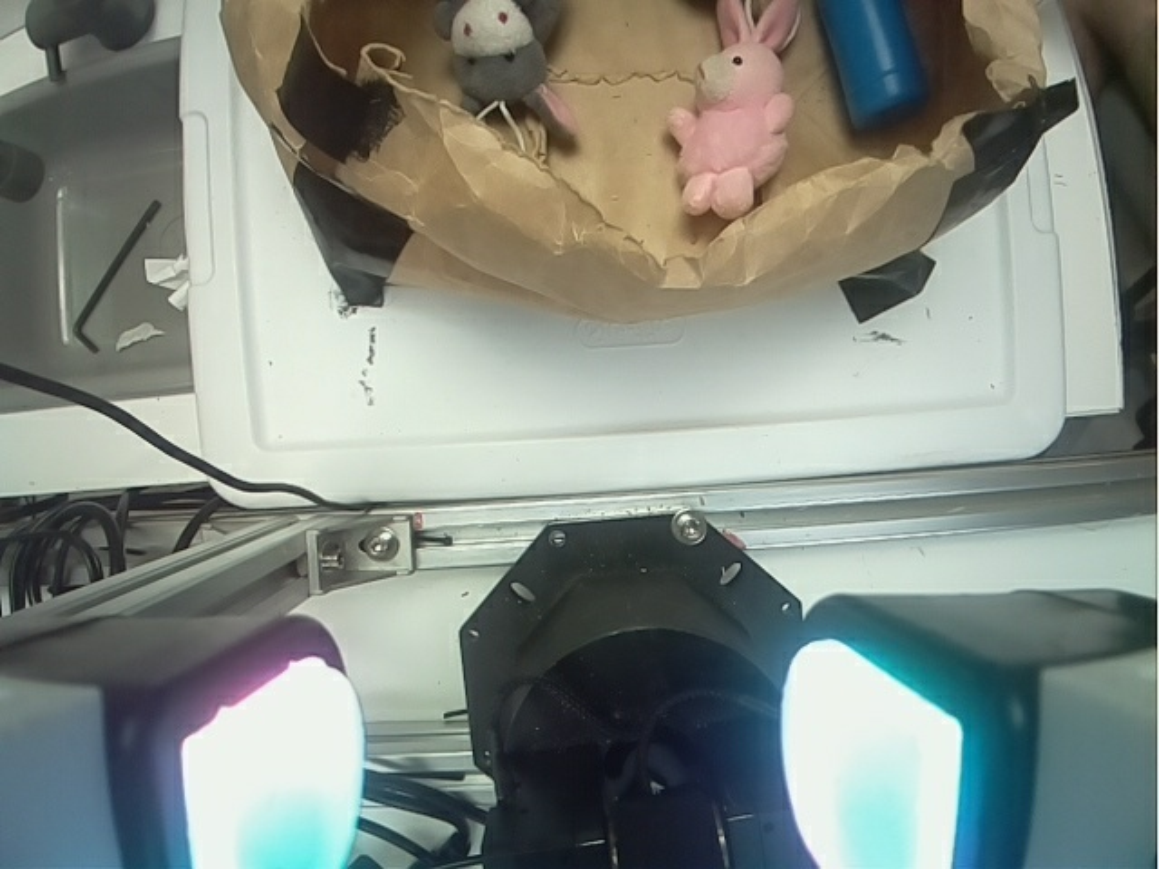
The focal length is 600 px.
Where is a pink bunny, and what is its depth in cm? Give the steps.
Location: (734, 143)
Opposite edges: (695, 104), (792, 111)
Size in pixels = √((792 − 695)² + (111 − 104)²) = 97 px
True size ≈ 4.2 cm
Distance = focal length × true size ÷ size in pixels = 600 × 4.2 ÷ 97 = 26.0 cm
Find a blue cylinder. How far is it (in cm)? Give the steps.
Location: (871, 37)
Opposite edges: (836, 67), (915, 44)
Size in pixels = √((915 − 836)² + (67 − 44)²) = 82 px
True size ≈ 3.3 cm
Distance = focal length × true size ÷ size in pixels = 600 × 3.3 ÷ 82 = 24.1 cm
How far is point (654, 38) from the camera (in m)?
0.280
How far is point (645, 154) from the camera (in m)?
0.283
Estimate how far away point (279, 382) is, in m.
0.308
